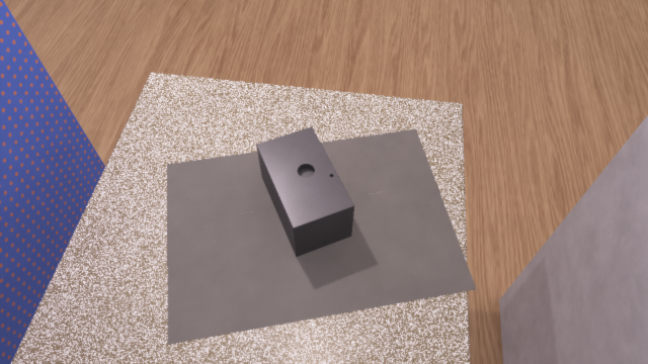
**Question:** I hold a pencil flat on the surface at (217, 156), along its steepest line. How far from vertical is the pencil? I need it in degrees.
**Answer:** 88 degrees

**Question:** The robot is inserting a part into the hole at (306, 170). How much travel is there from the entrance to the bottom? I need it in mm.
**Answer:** 11 mm

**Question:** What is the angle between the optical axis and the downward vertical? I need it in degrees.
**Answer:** 34 degrees

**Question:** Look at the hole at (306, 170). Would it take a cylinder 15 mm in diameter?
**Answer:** yes

